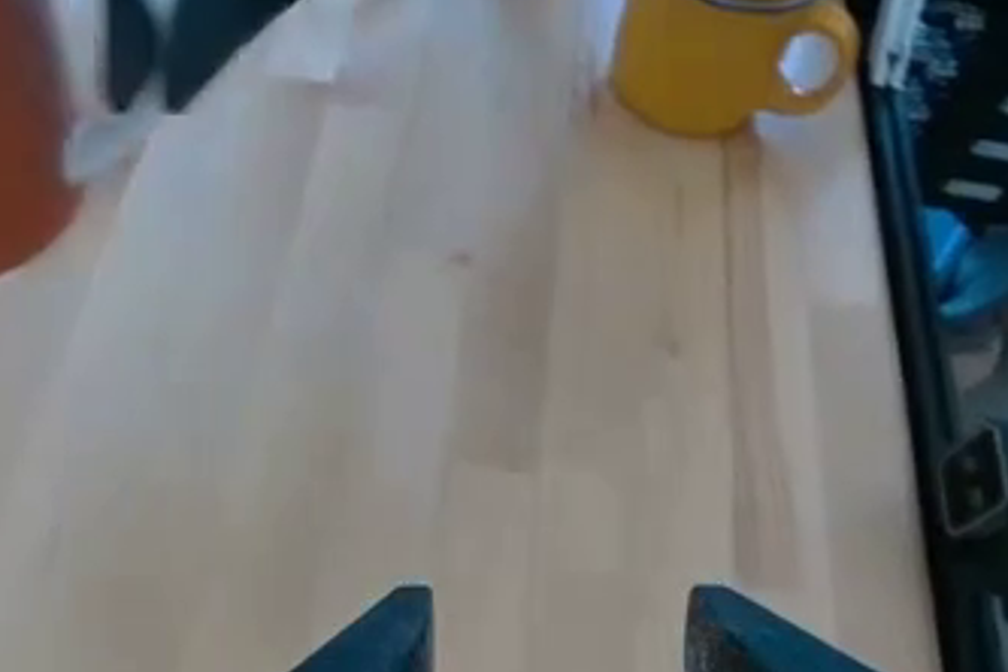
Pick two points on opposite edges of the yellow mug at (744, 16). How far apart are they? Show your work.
Actual size: about 12.5 cm
Edge pixels: (625, 16), (849, 16)
Size in pixels = 849 - 625 = 224 px
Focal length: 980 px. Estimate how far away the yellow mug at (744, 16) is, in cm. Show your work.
Distance = focal length * actual size / size in pixels = 980 * 12.5 / 224 = 54.7 cm
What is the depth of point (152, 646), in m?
0.408
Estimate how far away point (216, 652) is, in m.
0.410
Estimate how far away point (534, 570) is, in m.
0.445
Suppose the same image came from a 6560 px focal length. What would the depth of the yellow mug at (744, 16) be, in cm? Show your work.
Distance = focal length * actual size / size in pixels = 6560 * 12.5 / 224 = 366.1 cm
